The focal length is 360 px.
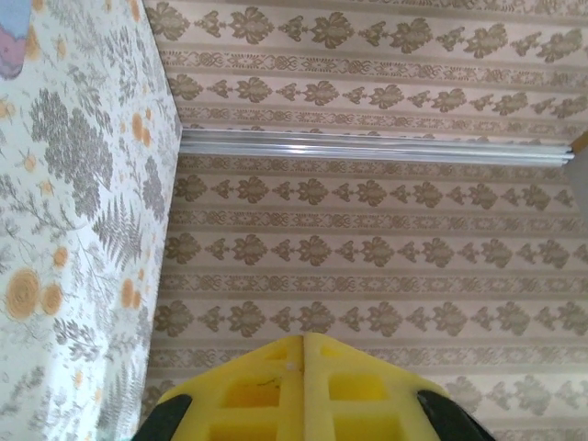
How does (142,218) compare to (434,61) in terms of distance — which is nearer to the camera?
(142,218)

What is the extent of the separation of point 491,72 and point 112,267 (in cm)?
73.3

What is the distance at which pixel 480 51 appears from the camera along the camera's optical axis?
63.6cm

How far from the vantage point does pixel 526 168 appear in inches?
34.93

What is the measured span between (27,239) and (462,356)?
2.356ft

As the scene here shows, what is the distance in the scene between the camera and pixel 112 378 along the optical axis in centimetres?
45.1

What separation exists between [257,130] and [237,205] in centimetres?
18.2

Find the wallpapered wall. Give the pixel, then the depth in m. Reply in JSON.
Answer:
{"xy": [386, 248], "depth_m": 0.771}

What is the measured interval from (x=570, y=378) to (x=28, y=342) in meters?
0.874

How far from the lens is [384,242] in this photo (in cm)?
77.7

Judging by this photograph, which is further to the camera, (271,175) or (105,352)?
(271,175)

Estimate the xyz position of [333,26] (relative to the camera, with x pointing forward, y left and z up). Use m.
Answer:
(0.586, -0.059, 0.321)

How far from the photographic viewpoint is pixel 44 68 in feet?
0.992

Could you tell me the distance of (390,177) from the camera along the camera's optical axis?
2.775 ft

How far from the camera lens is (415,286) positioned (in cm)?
74.2

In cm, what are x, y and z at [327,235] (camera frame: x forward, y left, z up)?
(77.1, -6.5, -3.1)

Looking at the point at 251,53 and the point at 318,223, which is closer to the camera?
the point at 251,53

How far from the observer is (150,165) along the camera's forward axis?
580 mm
